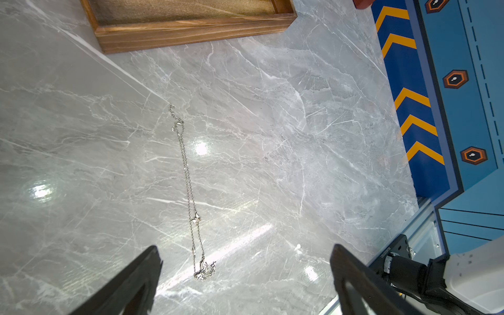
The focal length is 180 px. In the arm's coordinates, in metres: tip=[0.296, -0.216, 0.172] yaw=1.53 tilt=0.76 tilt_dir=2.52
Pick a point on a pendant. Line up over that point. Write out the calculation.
Pendant: pixel (207, 269)
Spot straight below the gripper: (191, 211)
Error right in the image ≈ 0.024 m
Error up in the image ≈ -0.072 m
Image right, in the arm's axes = (cos(yaw), sin(yaw)) = (cos(1.53), sin(1.53)) = (0.041, 0.999)
Image up, in the arm's axes = (-sin(yaw), cos(yaw)) = (-0.999, 0.041)
Move = error right * image right + error up * image up = 0.024 * (0.041, 0.999) + (-0.072) * (-0.999, 0.041) = (0.073, 0.021) m
Goal = tip + move = (0.296, -0.216) + (0.073, 0.021) = (0.369, -0.195) m
Distance to move = sqrt(0.073^2 + 0.021^2) = 0.076 m
Lined up already (within 0.02 m)? 0.076 >= 0.02, so no
